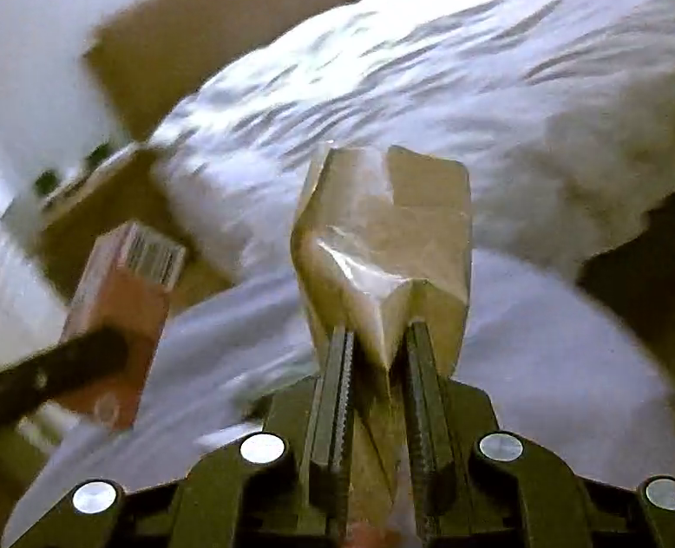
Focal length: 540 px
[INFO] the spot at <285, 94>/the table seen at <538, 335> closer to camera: The table seen at <538, 335>.
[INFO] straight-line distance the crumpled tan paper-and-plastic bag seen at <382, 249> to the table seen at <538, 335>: 23 centimeters.
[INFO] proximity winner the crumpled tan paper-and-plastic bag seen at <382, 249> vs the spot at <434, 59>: The crumpled tan paper-and-plastic bag seen at <382, 249>.
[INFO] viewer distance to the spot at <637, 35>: 74 centimeters.
